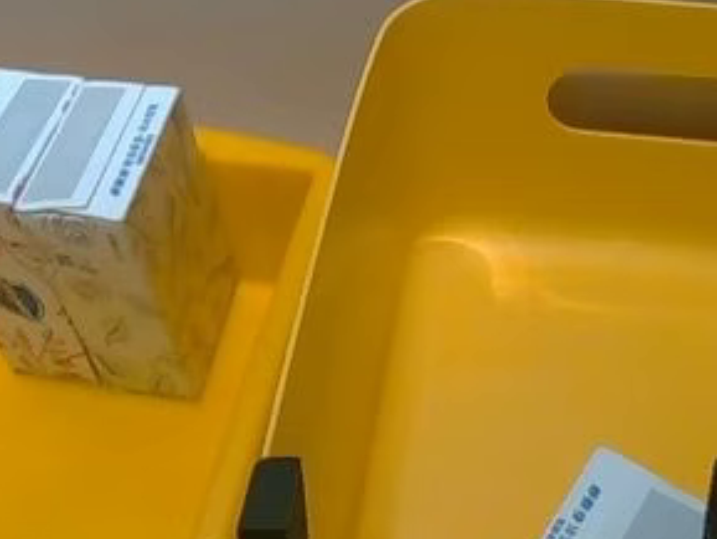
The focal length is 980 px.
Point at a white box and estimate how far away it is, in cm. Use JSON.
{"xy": [115, 209], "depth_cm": 28.7}
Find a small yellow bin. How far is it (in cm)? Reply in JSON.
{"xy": [683, 234], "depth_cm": 41.1}
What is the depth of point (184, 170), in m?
0.329
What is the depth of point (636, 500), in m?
0.234
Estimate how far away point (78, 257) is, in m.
0.300
